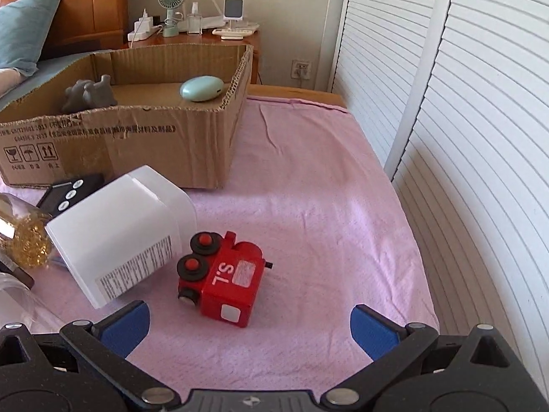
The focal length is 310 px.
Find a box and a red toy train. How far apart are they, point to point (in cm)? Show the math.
Box: pixel (38, 146), depth ≈ 22.6 cm
Red toy train: pixel (220, 277), depth ≈ 17.5 cm
Offset across the image ≈ 20.2 cm
Depth offset = 22.6 - 17.5 = 5.1 cm
Total distance = √(offset across the image² + depth offset²) = √(20.2² + 5.1²) = 20.8 cm
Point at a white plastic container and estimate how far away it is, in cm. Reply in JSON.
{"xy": [136, 224], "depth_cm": 16.8}
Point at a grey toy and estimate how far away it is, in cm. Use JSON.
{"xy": [85, 95], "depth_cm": 30.7}
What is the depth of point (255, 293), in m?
0.17
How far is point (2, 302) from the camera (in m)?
0.13
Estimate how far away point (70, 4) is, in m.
0.78
